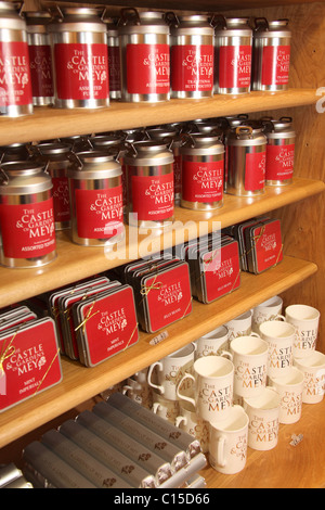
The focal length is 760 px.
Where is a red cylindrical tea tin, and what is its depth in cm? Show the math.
Position in the image: (80, 59)
Edges: (77, 8), (83, 106)
Size in pixels = √((83 − 77)² + (106 − 8)²) = 98 px
Physical size ≈ 12.7 cm
Distance = focal length × physical size / size in pixels = 760 × 12.7 / 98 = 98.5 cm
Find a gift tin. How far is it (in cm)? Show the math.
Position in the image: (95, 200)
Edges: (92, 151), (99, 245)
Size in pixels = √((99 − 92)² + (245 − 151)²) = 94 px
Physical size ≈ 12.8 cm
Distance = focal length × physical size / size in pixels = 760 × 12.8 / 94 = 103.5 cm
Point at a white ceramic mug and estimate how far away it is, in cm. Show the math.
Position in the image: (211, 387)
Edges: (208, 420), (213, 356)
Size in pixels = √((213 − 208)² + (420 − 356)²) = 64 px
Physical size ≈ 10.1 cm
Distance = focal length × physical size / size in pixels = 760 × 10.1 / 64 = 119.9 cm
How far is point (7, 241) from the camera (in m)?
0.971
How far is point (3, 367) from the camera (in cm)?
98.2
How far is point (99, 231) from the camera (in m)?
1.045
